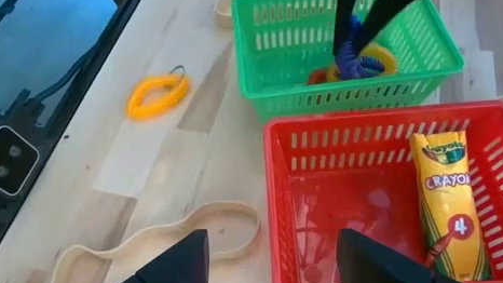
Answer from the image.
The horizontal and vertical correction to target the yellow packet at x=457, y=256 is 114 mm to the right and 59 mm down.
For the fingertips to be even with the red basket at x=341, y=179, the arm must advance 149 mm.
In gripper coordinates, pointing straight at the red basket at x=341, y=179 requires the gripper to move down.
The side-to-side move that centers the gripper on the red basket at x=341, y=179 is 60 mm to the right.
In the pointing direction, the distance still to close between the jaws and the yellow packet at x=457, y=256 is 82 mm.
